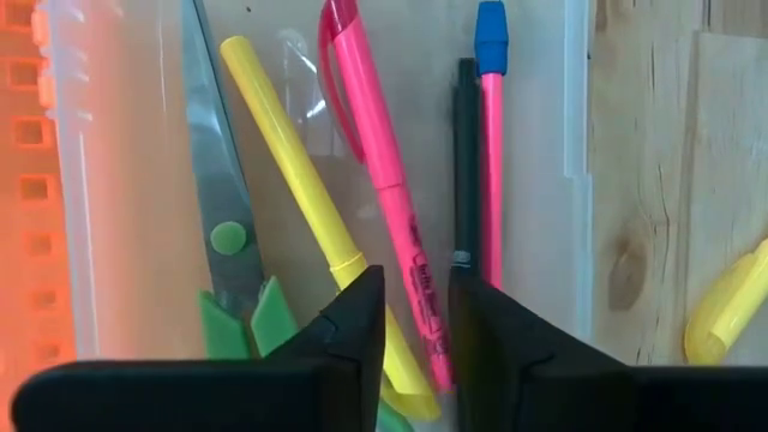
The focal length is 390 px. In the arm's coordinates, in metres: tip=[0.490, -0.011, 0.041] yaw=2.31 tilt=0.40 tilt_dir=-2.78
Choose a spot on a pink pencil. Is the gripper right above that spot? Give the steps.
Pink pencil: at (491, 144)
Going straight down, the gripper lands at: (407, 277)
Error right in the image: about 0.029 m
Error up in the image: about 0.045 m
Image right, in the arm's axes = (cos(yaw), sin(yaw)) = (cos(2.31), sin(2.31)) = (-0.674, 0.739)
Image up, in the arm's axes = (-sin(yaw), cos(yaw)) = (-0.739, -0.674)
Move = error right * image right + error up * image up = 0.029 * (-0.674, 0.739) + 0.045 * (-0.739, -0.674) = (-0.053, -0.009) m
Target = tip + move = (0.490, -0.011) + (-0.053, -0.009) = (0.437, -0.020) m
Distance to move = sqrt((-0.053)^2 + (-0.009)^2) = 0.054 m
Lined up (within 0.02 m)? 0.054 >= 0.02, so no
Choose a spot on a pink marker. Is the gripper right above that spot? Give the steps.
Pink marker: at (397, 209)
Going straight down, the gripper lands at: (407, 277)
Error right in the image: about -0.004 m
Error up in the image: about 0.022 m
Image right, in the arm's axes = (cos(yaw), sin(yaw)) = (cos(2.31), sin(2.31)) = (-0.674, 0.739)
Image up, in the arm's axes = (-sin(yaw), cos(yaw)) = (-0.739, -0.674)
Move = error right * image right + error up * image up = -0.004 * (-0.674, 0.739) + 0.022 * (-0.739, -0.674) = (-0.014, -0.018) m
Target = tip + move = (0.490, -0.011) + (-0.014, -0.018) = (0.476, -0.029) m
Distance to move = sqrt((-0.014)^2 + (-0.018)^2) = 0.023 m
Lined up (within 0.02 m)? 0.023 >= 0.02, so no
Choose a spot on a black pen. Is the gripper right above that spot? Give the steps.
Black pen: at (466, 168)
Going straight down, the gripper lands at: (407, 277)
Error right in the image: about 0.020 m
Error up in the image: about 0.036 m
Image right, in the arm's axes = (cos(yaw), sin(yaw)) = (cos(2.31), sin(2.31)) = (-0.674, 0.739)
Image up, in the arm's axes = (-sin(yaw), cos(yaw)) = (-0.739, -0.674)
Move = error right * image right + error up * image up = 0.020 * (-0.674, 0.739) + 0.036 * (-0.739, -0.674) = (-0.040, -0.009) m
Target = tip + move = (0.490, -0.011) + (-0.040, -0.009) = (0.450, -0.020) m
Distance to move = sqrt((-0.040)^2 + (-0.009)^2) = 0.041 m
Lined up (within 0.02 m)? 0.041 >= 0.02, so no
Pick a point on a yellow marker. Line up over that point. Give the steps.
Yellow marker: at (306, 204)
Going straight down, the gripper lands at: (407, 277)
Error right in the image: about -0.033 m
Error up in the image: about 0.023 m
Image right, in the arm's axes = (cos(yaw), sin(yaw)) = (cos(2.31), sin(2.31)) = (-0.674, 0.739)
Image up, in the arm's axes = (-sin(yaw), cos(yaw)) = (-0.739, -0.674)
Move = error right * image right + error up * image up = -0.033 * (-0.674, 0.739) + 0.023 * (-0.739, -0.674) = (0.005, -0.040) m
Target = tip + move = (0.490, -0.011) + (0.005, -0.040) = (0.495, -0.051) m
Distance to move = sqrt(0.005^2 + (-0.040)^2) = 0.040 m
Lined up already (within 0.02 m)? 0.040 >= 0.02, so no
